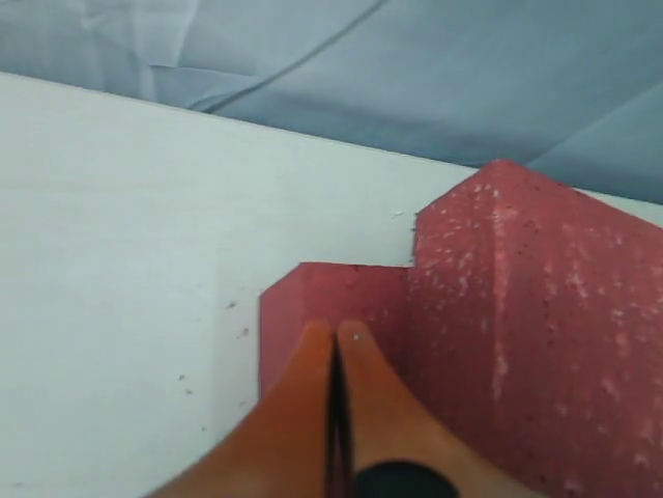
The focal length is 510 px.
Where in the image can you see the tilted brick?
(539, 332)

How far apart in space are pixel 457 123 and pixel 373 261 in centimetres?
9.5

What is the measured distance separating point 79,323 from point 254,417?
0.445ft

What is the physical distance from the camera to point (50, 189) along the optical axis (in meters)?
0.201

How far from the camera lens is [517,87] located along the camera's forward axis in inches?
10.11

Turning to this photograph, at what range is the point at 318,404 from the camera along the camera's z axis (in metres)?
0.081

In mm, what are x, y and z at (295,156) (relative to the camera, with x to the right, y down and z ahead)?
(-17, -35, 257)

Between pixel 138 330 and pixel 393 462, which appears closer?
pixel 393 462

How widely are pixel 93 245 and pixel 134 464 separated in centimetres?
8.1

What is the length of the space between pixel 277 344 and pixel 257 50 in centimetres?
12.8

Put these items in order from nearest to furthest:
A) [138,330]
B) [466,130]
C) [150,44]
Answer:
1. [138,330]
2. [150,44]
3. [466,130]

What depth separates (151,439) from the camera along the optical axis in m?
0.184

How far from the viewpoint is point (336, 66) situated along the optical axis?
23.7 centimetres

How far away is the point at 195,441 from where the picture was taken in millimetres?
190

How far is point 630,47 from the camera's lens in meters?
0.233

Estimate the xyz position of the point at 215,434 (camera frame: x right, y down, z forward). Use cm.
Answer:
(-4.3, 7.8, 19.3)

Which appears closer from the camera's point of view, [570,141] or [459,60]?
[459,60]

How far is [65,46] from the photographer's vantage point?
22.1 cm
